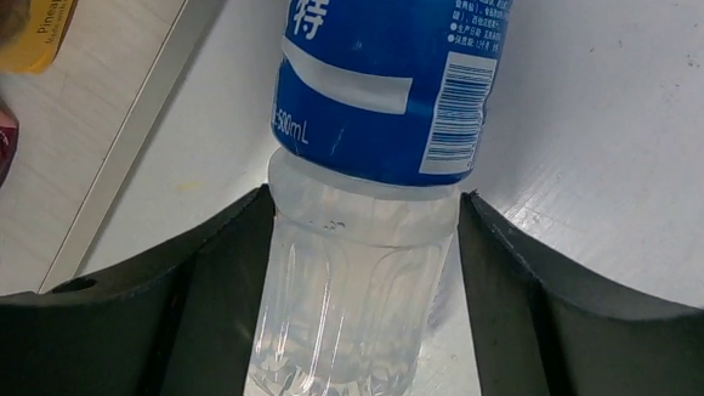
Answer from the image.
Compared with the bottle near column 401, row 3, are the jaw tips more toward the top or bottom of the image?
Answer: bottom
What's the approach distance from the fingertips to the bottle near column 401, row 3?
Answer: 1.4 centimetres
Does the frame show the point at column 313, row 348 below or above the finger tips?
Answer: below
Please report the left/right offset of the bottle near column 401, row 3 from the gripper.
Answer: right 0.9 centimetres
